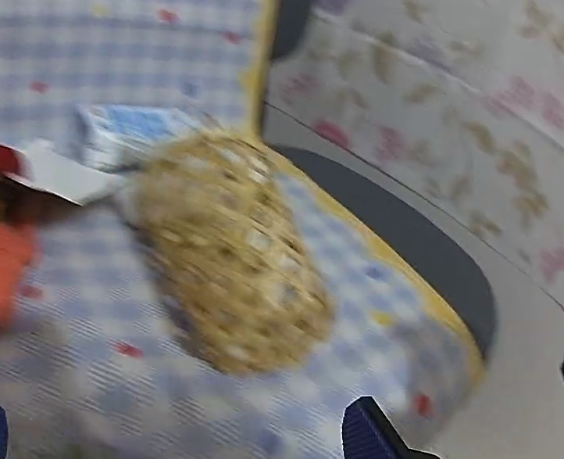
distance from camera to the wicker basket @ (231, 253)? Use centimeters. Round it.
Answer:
23 cm
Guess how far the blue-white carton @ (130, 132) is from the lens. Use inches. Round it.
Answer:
16 in
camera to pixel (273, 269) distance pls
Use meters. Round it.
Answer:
0.22 m
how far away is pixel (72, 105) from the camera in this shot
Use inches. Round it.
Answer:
16 in
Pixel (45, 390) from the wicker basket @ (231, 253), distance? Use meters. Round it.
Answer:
0.11 m
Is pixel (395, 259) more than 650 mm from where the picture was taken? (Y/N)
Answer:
N
